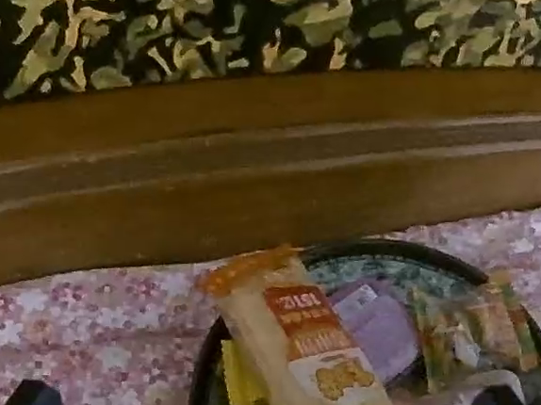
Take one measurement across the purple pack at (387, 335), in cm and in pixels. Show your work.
Actual size ≈ 4.6 cm
Edge pixels: (352, 283), (410, 369)
Size in the image = sqrt((410 - 352)^2 + (369 - 283)^2) = 104 px
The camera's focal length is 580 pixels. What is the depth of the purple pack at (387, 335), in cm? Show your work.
Distance = focal length * actual size / size in the image = 580 * 4.6 / 104 = 25.7 cm
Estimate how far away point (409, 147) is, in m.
0.246
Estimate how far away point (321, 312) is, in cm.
22.0
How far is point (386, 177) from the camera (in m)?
0.251
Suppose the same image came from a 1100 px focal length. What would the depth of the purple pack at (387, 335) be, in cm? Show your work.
Distance = focal length * actual size / size in the image = 1100 * 4.6 / 104 = 48.7 cm
